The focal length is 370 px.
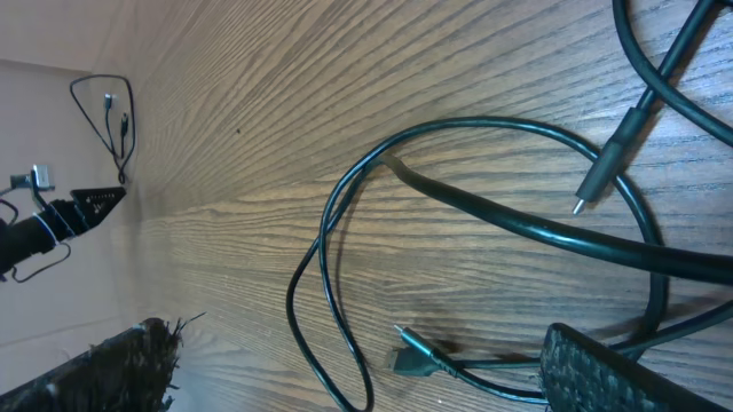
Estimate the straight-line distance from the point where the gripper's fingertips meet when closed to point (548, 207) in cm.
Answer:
10.7

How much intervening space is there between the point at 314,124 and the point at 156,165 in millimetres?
418

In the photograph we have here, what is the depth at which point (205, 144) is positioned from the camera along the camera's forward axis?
0.421 metres

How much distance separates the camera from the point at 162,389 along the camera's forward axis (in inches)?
3.37

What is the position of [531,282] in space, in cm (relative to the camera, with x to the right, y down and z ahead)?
(7.6, 3.5, 16.7)

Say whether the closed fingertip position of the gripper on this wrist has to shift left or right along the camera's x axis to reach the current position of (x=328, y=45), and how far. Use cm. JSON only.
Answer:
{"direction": "left", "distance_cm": 2.4}

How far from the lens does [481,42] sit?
0.565 feet

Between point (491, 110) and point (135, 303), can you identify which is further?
point (135, 303)

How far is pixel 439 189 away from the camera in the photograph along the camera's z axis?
10.1cm

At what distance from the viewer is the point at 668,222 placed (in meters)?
0.129

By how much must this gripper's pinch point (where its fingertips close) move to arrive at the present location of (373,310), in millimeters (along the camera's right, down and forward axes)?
(7, 35, 150)

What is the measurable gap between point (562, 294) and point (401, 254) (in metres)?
0.091

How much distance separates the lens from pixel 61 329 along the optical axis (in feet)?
2.829

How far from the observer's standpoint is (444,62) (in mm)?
187

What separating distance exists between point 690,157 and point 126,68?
2.550ft

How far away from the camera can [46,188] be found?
60.4 cm

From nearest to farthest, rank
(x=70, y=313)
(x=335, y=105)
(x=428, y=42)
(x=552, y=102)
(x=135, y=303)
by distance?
(x=552, y=102) → (x=428, y=42) → (x=335, y=105) → (x=135, y=303) → (x=70, y=313)

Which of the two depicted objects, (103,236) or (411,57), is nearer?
(411,57)

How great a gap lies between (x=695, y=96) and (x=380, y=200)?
151 mm

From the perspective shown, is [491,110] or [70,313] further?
[70,313]

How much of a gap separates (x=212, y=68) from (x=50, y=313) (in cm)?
82.9

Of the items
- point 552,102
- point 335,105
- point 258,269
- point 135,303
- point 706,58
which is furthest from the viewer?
point 135,303

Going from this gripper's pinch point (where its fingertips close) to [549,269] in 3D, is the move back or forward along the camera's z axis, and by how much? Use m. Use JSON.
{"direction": "forward", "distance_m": 0.066}

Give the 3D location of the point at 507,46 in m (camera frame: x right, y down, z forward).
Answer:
(0.064, -0.070, 0.163)

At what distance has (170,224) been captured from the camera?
557 millimetres

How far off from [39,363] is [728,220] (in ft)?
3.833

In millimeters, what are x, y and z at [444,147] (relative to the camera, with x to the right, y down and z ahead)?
(42, -30, 193)
